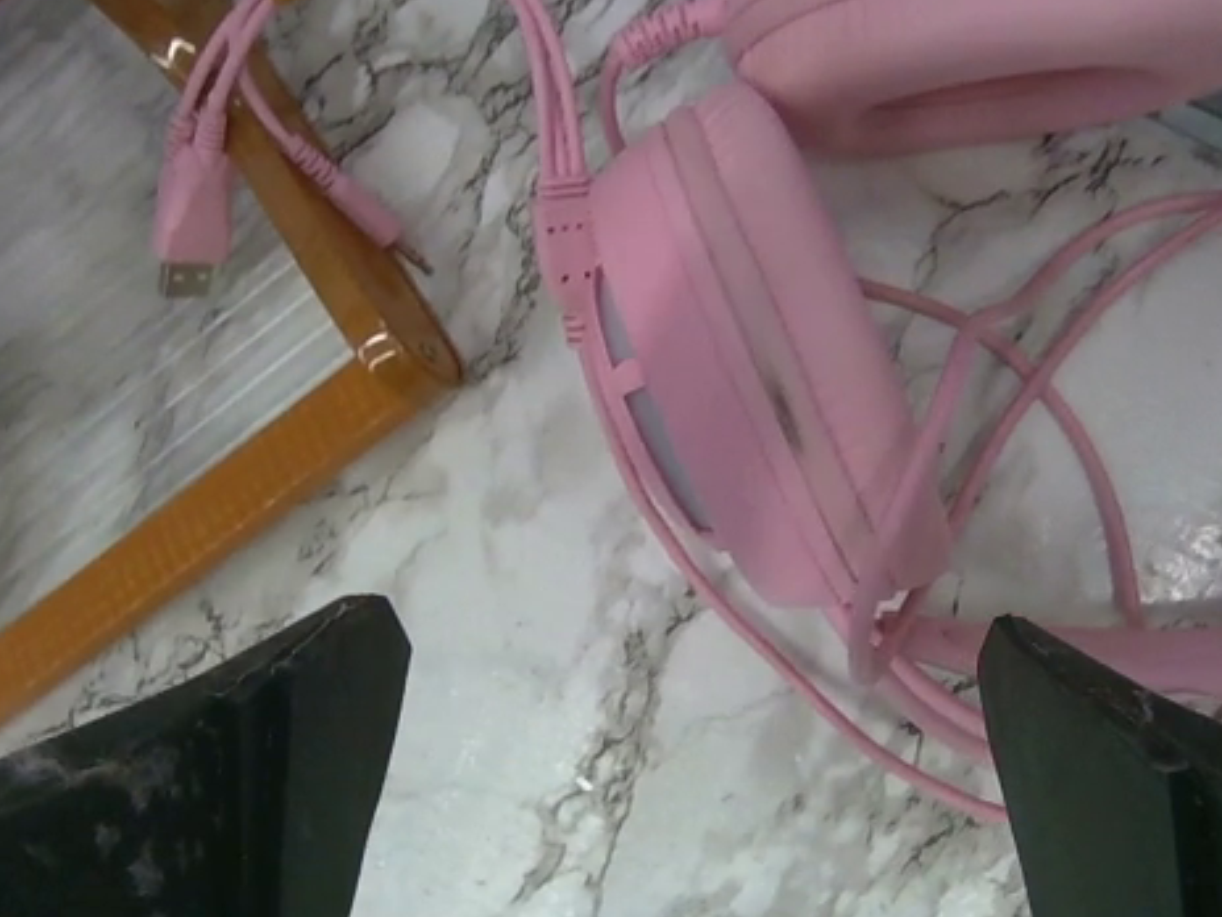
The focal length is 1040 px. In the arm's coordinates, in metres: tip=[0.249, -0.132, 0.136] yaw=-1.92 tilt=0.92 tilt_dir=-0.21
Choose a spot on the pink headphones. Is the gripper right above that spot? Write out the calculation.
Pink headphones: pixel (925, 11)
Going straight down, the gripper lands at: (788, 603)
Offset right in the picture ≈ 0.038 m
Offset up in the picture ≈ 0.101 m
Picture right, in the arm's axes = (cos(yaw), sin(yaw)) = (cos(-1.92), sin(-1.92)) = (-0.342, -0.940)
Picture up, in the arm's axes = (-sin(yaw), cos(yaw)) = (0.940, -0.342)
Move = offset right × picture right + offset up × picture up = 0.038 × (-0.342, -0.940) + 0.101 × (0.940, -0.342) = (0.082, -0.070) m
Target = tip + move = (0.249, -0.132) + (0.082, -0.070) = (0.331, -0.202) m
Length of the move = √(0.082² + (-0.070)²) = 0.108 m
Lined up (within 0.02 m)? 0.108 ≥ 0.02, so no
